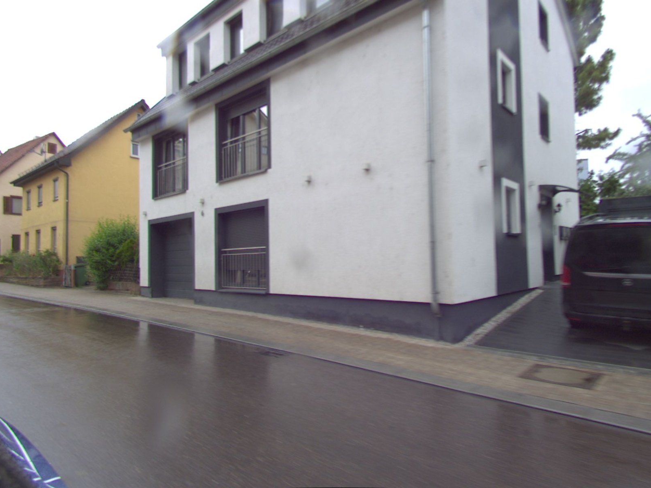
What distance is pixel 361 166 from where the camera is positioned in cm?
775

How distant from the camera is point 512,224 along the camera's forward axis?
872 centimetres

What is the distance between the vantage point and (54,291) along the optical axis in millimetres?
18091

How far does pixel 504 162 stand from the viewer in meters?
8.33

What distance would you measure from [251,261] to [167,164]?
6.10m

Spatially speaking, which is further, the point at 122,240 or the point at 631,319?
the point at 122,240

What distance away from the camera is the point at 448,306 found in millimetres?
6544

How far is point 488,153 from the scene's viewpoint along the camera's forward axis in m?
7.71

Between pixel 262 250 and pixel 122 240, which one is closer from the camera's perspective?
pixel 262 250

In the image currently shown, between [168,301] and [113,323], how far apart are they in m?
4.50

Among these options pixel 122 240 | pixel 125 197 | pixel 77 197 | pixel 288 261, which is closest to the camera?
pixel 288 261

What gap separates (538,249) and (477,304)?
3897 mm

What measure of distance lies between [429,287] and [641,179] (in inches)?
626

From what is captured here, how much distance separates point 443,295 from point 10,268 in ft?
85.8

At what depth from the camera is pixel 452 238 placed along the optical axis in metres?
6.48

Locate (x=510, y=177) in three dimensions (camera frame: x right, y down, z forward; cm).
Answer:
(400, -140, 859)

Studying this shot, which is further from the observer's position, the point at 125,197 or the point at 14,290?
the point at 125,197

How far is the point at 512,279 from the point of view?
836cm

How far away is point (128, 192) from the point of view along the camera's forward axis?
2270 cm

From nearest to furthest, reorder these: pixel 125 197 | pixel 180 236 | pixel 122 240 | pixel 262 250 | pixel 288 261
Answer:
pixel 288 261 → pixel 262 250 → pixel 180 236 → pixel 122 240 → pixel 125 197

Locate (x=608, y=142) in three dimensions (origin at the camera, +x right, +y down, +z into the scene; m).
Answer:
(16.36, -5.71, 22.83)

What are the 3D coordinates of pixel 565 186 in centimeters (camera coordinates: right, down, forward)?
(734, -171, 1212)

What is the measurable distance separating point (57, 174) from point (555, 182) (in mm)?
22558
